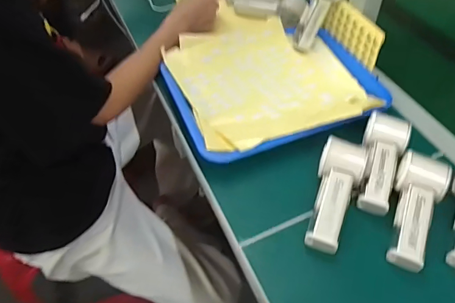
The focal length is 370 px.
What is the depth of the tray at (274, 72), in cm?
64.6
